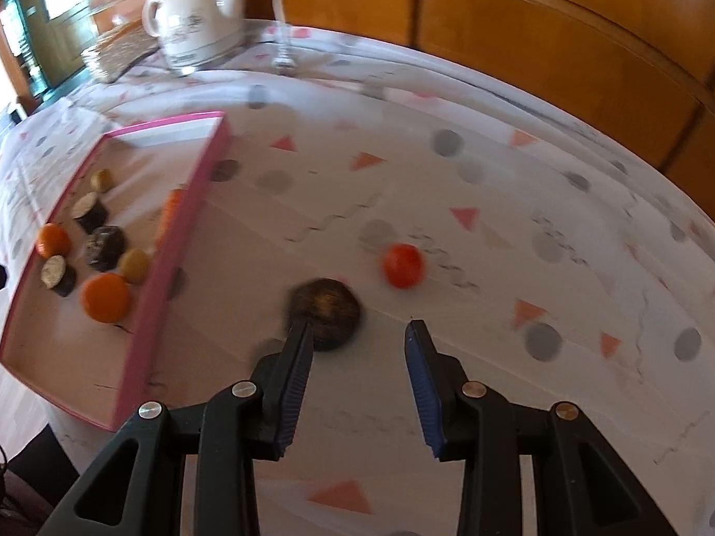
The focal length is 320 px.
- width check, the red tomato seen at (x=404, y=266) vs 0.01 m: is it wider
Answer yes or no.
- Yes
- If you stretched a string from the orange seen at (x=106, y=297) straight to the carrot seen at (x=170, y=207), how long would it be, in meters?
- 0.093 m
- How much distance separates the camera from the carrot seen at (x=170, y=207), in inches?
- 9.0 in
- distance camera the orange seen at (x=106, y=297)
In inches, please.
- 6.6 in
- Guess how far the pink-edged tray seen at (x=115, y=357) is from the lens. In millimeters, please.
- 174 mm
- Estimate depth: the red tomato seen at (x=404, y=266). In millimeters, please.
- 209 mm
